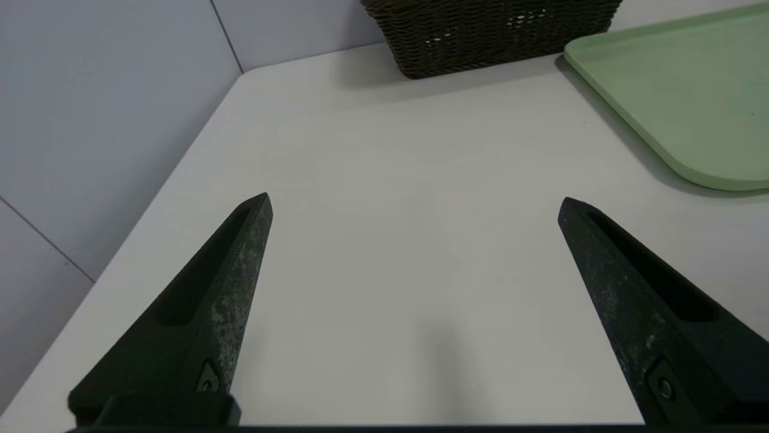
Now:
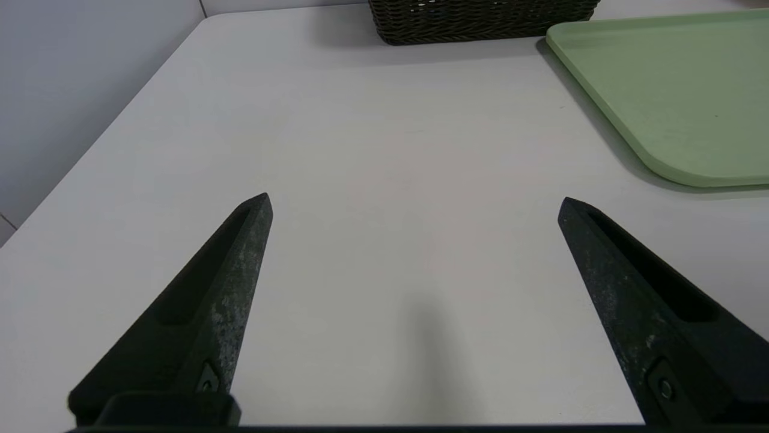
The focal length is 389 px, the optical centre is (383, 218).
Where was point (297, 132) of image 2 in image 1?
[330, 171]
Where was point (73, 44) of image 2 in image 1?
[134, 114]
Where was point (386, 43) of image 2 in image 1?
[407, 78]
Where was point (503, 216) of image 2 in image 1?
[531, 237]
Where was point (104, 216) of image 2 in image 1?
[166, 264]
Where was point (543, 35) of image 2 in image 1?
[561, 51]
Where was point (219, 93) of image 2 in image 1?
[258, 142]
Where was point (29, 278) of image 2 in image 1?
[109, 323]
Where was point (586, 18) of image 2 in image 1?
[604, 30]
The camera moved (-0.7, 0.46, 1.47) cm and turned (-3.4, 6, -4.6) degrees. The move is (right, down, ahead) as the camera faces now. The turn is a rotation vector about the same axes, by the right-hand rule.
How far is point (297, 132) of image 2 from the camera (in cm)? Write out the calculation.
In image 1: (330, 171)
Lens distortion: small
With the camera's turn undone = (330, 171) rotated by (3.4, -6, 4.6) degrees = (292, 140)
Parallax in y = 140 - 132 = 8 px, too small to triangulate
Estimated depth ≈ 32.0 cm
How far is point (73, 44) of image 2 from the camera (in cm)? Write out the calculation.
In image 1: (134, 114)
Lens distortion: small
With the camera's turn undone = (134, 114) rotated by (3.4, -6, 4.6) degrees = (78, 56)
Parallax in y = 56 - 44 = 12 px
Pixels from centre = 56 - 218 = -162 px
Depth = (focal length × move down - pixels from centre × move ahead) / parallax = (389 × 0.46 - (-162) × 1.47) / 12 = (178.94 - (-238.14)) / 12 = 417.08 / 12 = 34.8 cm
